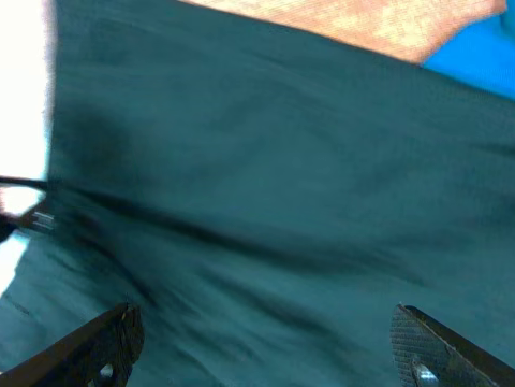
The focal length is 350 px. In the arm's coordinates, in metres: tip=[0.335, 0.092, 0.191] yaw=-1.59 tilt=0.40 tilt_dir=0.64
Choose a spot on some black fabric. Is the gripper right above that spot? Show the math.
Black fabric: pixel (298, 186)
Spot straight below the gripper: (328, 208)
Error right in the image ≈ -0.026 m
Error up in the image ≈ 0.017 m
Image right, in the arm's axes = (cos(yaw), sin(yaw)) = (cos(-1.59), sin(-1.59)) = (-0.019, -1.000)
Image up, in the arm's axes = (-sin(yaw), cos(yaw)) = (1.000, -0.019)
Move = error right × image right + error up × image up = -0.026 × (-0.019, -1.000) + 0.017 × (1.000, -0.019) = (0.017, 0.026) m
Target = tip + move = (0.335, 0.092) + (0.017, 0.026) = (0.352, 0.118) m
Distance to move = √(0.017² + 0.026²) = 0.031 m
Lined up (within 0.02 m)? 0.031 ≥ 0.02, so no
